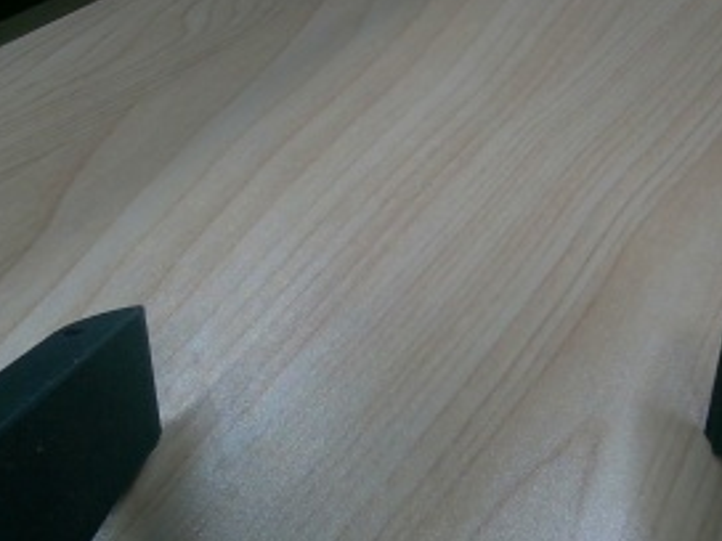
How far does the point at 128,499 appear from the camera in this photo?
0.09m

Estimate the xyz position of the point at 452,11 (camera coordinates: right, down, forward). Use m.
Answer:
(0.029, -0.080, 0.180)

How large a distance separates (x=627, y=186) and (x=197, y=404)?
0.352 ft

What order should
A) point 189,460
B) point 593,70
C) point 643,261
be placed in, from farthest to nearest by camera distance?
point 593,70
point 643,261
point 189,460

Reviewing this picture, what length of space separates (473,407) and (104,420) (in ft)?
0.20

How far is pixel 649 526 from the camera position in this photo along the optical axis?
0.09 m

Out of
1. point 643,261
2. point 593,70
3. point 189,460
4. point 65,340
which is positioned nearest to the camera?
point 65,340

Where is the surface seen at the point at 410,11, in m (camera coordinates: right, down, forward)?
(0.015, -0.080, 0.180)

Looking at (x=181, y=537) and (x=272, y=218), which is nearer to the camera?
(x=181, y=537)

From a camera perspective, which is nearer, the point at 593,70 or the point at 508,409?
the point at 508,409

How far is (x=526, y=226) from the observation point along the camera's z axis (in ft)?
0.42

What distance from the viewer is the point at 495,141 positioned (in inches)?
5.71

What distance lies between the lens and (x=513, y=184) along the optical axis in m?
0.14

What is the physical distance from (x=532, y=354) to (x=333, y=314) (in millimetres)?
40

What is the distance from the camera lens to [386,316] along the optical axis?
0.12 meters

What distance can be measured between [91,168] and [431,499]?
11.1 centimetres

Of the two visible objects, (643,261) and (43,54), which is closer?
(643,261)

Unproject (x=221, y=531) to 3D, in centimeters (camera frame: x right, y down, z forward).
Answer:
(-2.2, 4.2, 9.2)

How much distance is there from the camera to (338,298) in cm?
11.9

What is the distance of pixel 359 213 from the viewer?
0.13 metres

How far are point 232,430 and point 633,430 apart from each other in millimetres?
72

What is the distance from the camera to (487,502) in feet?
0.31
